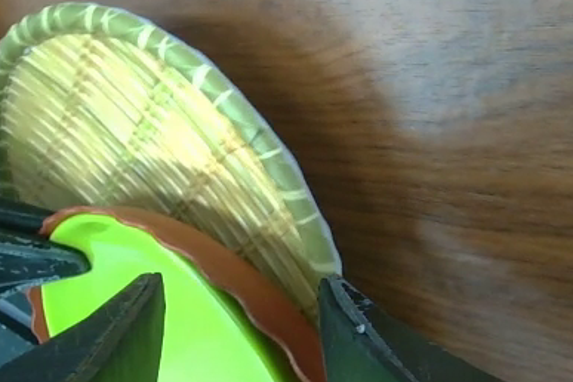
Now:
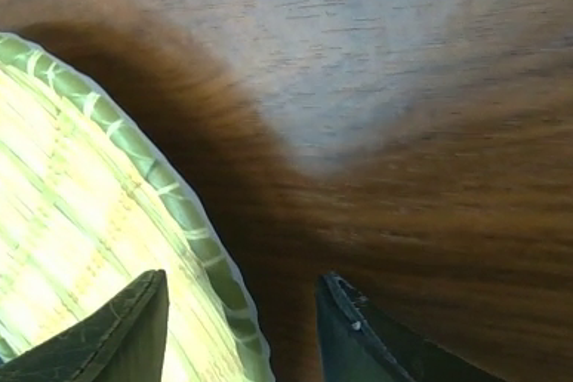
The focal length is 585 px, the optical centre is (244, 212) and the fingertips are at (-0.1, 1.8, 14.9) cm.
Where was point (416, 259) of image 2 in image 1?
[497, 216]
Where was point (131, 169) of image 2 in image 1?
[228, 135]
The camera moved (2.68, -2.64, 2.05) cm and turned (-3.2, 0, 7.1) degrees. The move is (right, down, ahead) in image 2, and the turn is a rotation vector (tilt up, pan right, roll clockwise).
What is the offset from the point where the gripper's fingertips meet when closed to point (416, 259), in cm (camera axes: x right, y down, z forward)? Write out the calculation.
In image 1: (497, 216)
Lens distortion: small
With the camera's turn undone = (497, 216) rotated by (3.2, 0, -7.1) degrees = (494, 152)
Parallax in y = 152 - 259 = -107 px
Pixels from centre = 152 - 212 = -60 px
Depth = (focal length · move down - pixels from centre · move ahead) / parallax = (585 · (-2.64) - (-60) · 2.05) / (-107) = (-1544.4 - (-123)) / (-107) = -1421.4 / (-107) = 13.3 cm
Right of the camera = (x - centre x) · depth / focal length = (416 - 244) · 13.3 / 585 = 3.9 cm
Down from the camera = (y - centre y) · depth / focal length = (259 - 212) · 13.3 / 585 = 1.1 cm
Offset = (right, down, depth) - fingertips = (3.9, 1.1, 13.3) - (-0.1, 1.8, 14.9) = (4.0, -0.7, -1.6) cm
Between the fingers? maybe
